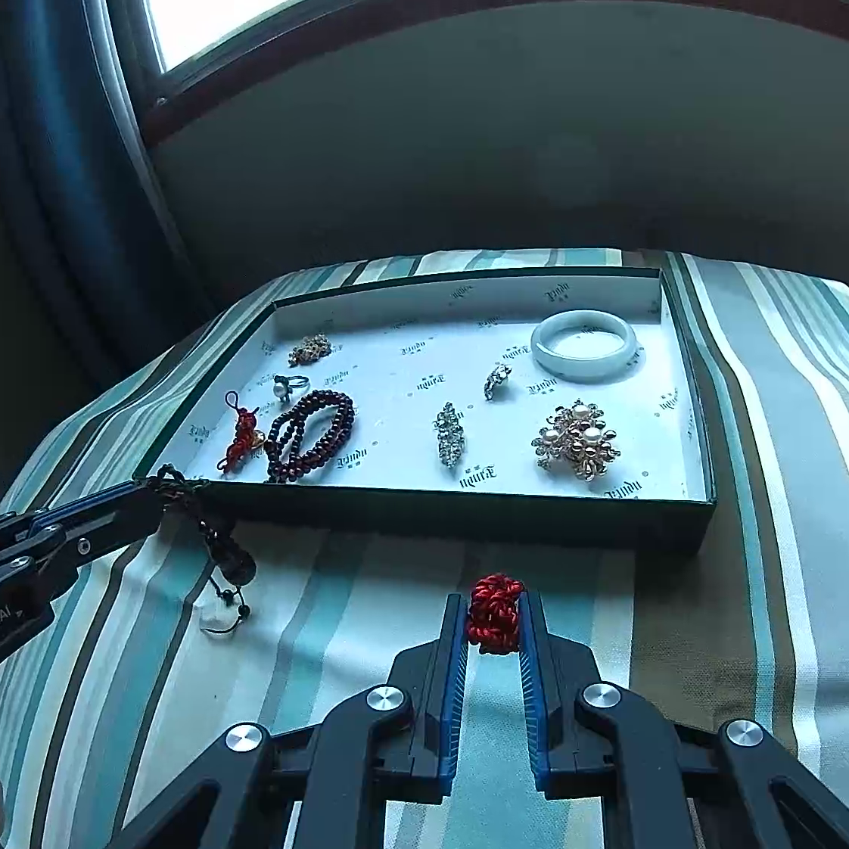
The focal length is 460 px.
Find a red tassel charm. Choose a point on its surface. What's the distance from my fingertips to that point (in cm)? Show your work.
Where the fingertips would meet: at (496, 621), depth ≈ 12.9 cm
Red tassel charm: at (494, 595), depth ≈ 12.1 cm
Forward = object depth - fingertip depth = 12.1 - 12.9 = -0.8 cm
Right of the fingertips ≈ -0.1 cm
Down from the fingertips ≈ -0.9 cm
Total distance = √(forward² + right² + down²) = √((-0.8)² + (-0.1)² + (-0.9)²) = 1.2 cm
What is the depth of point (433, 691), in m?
0.084
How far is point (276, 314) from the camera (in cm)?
36.2
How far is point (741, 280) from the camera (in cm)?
36.8
